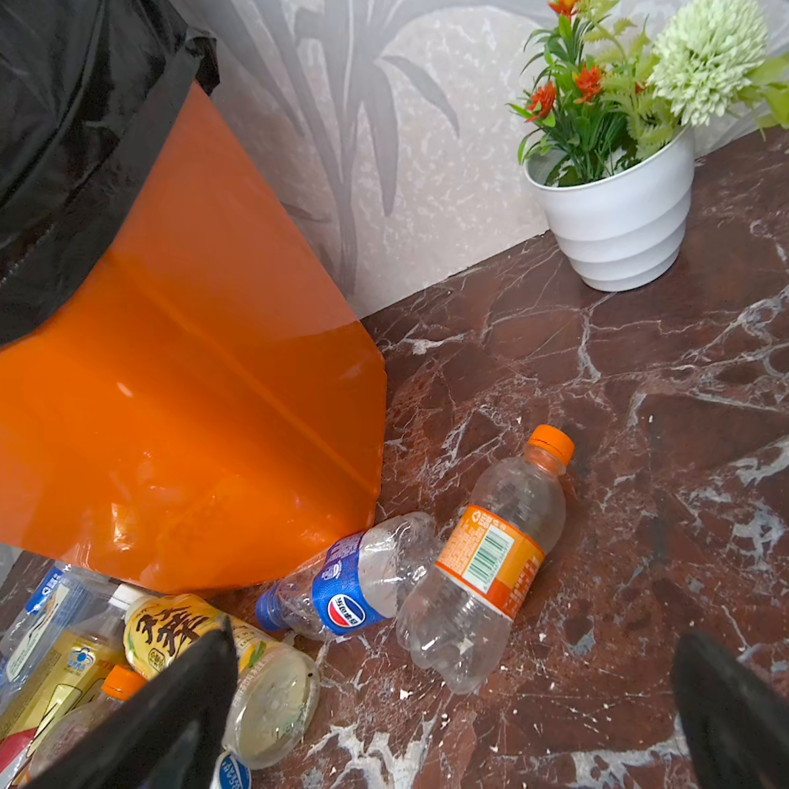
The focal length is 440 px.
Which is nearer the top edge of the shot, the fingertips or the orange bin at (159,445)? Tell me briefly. The orange bin at (159,445) is nearer the top of the shot than the fingertips.
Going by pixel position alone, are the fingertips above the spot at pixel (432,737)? Yes.
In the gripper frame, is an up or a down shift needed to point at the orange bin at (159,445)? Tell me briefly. The gripper should go down.
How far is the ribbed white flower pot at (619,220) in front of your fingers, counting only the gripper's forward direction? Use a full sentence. For the fingertips to be even with the ribbed white flower pot at (619,220), the arm must advance 30 centimetres.
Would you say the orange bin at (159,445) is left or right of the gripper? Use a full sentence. Horizontally, the orange bin at (159,445) is offset from the gripper to the left.
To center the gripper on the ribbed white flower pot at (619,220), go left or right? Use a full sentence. Measured against the claw, the ribbed white flower pot at (619,220) lies right.
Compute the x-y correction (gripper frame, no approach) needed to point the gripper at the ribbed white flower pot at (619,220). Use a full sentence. It's 14 centimetres right and 5 centimetres up in the gripper's frame.
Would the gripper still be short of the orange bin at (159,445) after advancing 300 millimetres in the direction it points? No.
